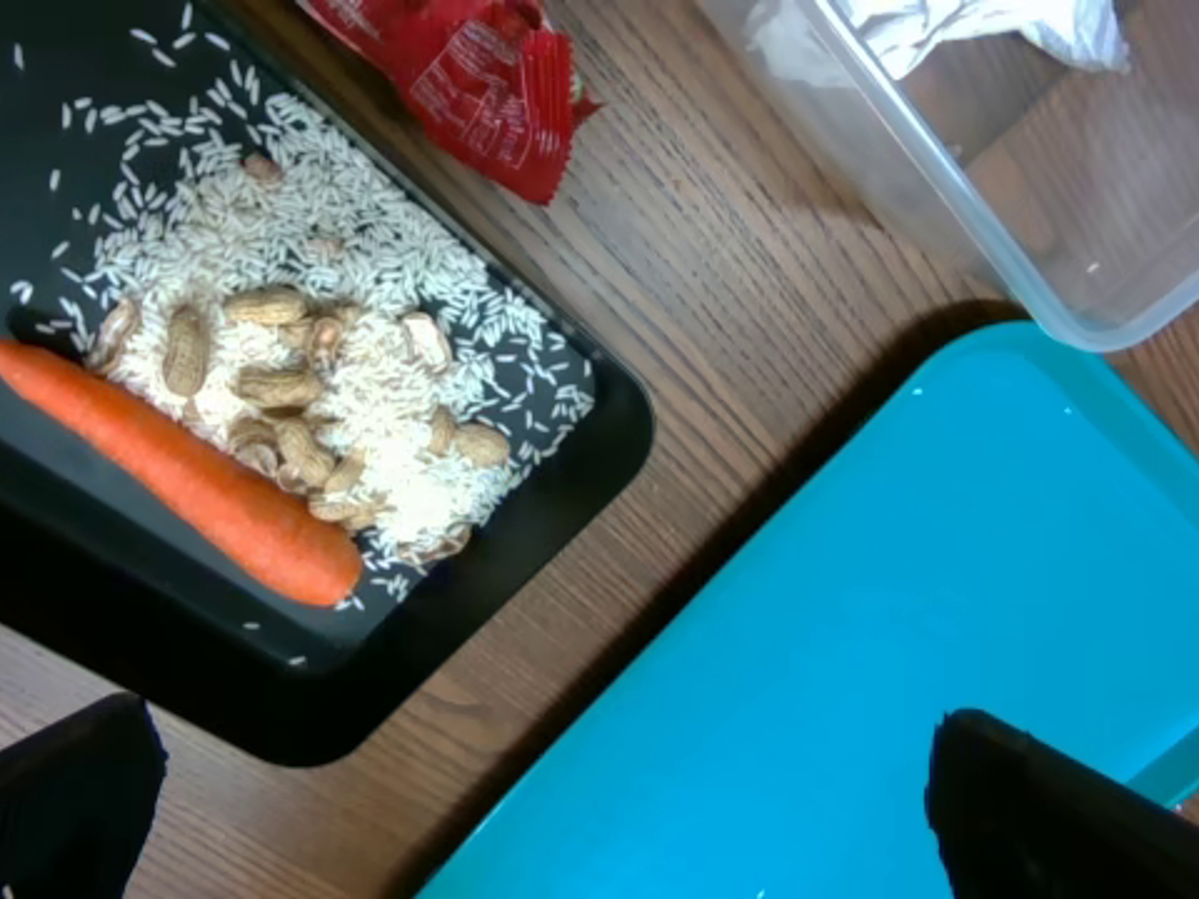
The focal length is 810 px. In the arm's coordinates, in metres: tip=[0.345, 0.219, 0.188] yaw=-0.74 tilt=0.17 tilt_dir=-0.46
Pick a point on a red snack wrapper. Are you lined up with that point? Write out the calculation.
Red snack wrapper: at (475, 61)
Where the gripper would land: (454, 325)
Gap right in the picture ≈ 0.006 m
Gap up in the picture ≈ 0.078 m
Picture right, in the arm's axes = (cos(yaw), sin(yaw)) = (cos(-0.74), sin(-0.74)) = (0.738, -0.674)
Picture up, in the arm's axes = (-sin(yaw), cos(yaw)) = (0.674, 0.738)
Move = gap right × picture right + gap up × picture up = 0.006 × (0.738, -0.674) + 0.078 × (0.674, 0.738) = (0.057, 0.054) m
New position = tip + move = (0.345, 0.219) + (0.057, 0.054) = (0.402, 0.273) m
Distance to move = √(0.057² + 0.054²) = 0.079 m
Lined up (within 0.02 m)? 0.079 ≥ 0.02, so no
